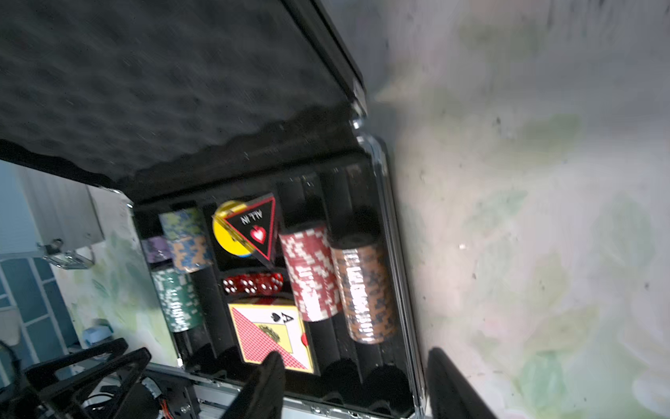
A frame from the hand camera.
Check which of point [266, 368] and point [247, 103] is farther from the camera.
Point [247, 103]
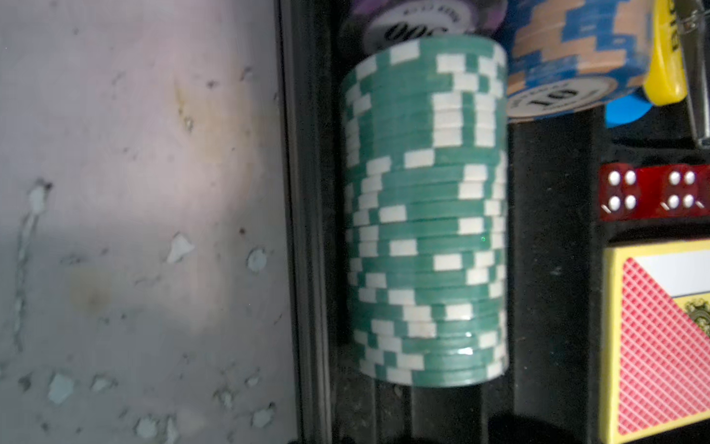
Check which of point [541, 152] and point [41, 27] is farther from the camera.
Point [541, 152]
